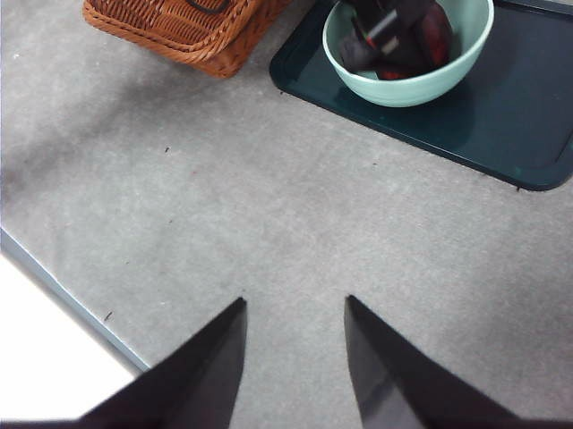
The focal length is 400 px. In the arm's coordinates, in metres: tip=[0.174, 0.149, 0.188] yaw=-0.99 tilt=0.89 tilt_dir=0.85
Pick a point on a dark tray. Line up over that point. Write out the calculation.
Dark tray: pixel (502, 124)
Where the gripper would land: (371, 371)
Error right in the picture ≈ 0.113 m
Error up in the picture ≈ 0.170 m
Picture right, in the arm's axes = (cos(yaw), sin(yaw)) = (cos(-0.99), sin(-0.99)) = (0.549, -0.836)
Picture up, in the arm's axes = (-sin(yaw), cos(yaw)) = (0.836, 0.549)
Move = error right × picture right + error up × picture up = 0.113 × (0.549, -0.836) + 0.170 × (0.836, 0.549) = (0.204, -0.001) m
Target = tip + move = (0.174, 0.149) + (0.204, -0.001) = (0.378, 0.148) m
Length of the move = √(0.204² + (-0.001)²) = 0.204 m
Lined up before the move (within 0.02 m)? 0.204 ≥ 0.02, so no
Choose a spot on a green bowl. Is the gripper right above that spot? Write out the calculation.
Green bowl: pixel (470, 17)
Where the gripper would land: (371, 371)
Error right in the picture ≈ 0.099 m
Error up in the picture ≈ 0.239 m
Picture right, in the arm's axes = (cos(yaw), sin(yaw)) = (cos(-0.99), sin(-0.99)) = (0.549, -0.836)
Picture up, in the arm's axes = (-sin(yaw), cos(yaw)) = (0.836, 0.549)
Move = error right × picture right + error up × picture up = 0.099 × (0.549, -0.836) + 0.239 × (0.836, 0.549) = (0.254, 0.048) m
Target = tip + move = (0.174, 0.149) + (0.254, 0.048) = (0.428, 0.197) m
Length of the move = √(0.254² + 0.048²) = 0.258 m
Lined up (within 0.02 m)? 0.258 ≥ 0.02, so no
